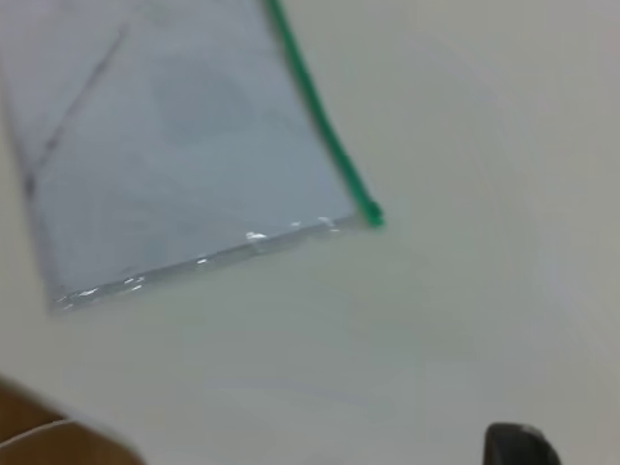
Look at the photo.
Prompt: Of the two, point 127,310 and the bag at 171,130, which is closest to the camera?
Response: Point 127,310.

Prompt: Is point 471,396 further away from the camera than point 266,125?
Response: No.

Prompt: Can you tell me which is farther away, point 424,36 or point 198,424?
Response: Point 424,36.

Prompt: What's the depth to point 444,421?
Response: Approximately 19.3 inches.

